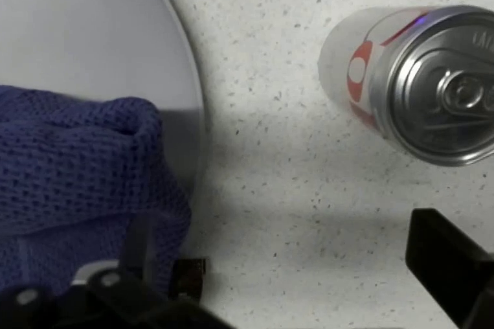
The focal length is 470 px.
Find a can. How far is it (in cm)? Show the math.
Pixel: (431, 69)
Opposite edges: (430, 7), (434, 164)
Size in the image = sqrt((434 - 430)**2 + (164 - 7)**2) = 157 px
Real size ~ 5.5 cm
Distance from the camera = focal length * real size / size in the image = 470 * 5.5 / 157 = 16.5 cm
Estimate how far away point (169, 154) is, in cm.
27.1
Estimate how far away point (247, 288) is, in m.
0.312
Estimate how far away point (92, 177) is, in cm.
18.5
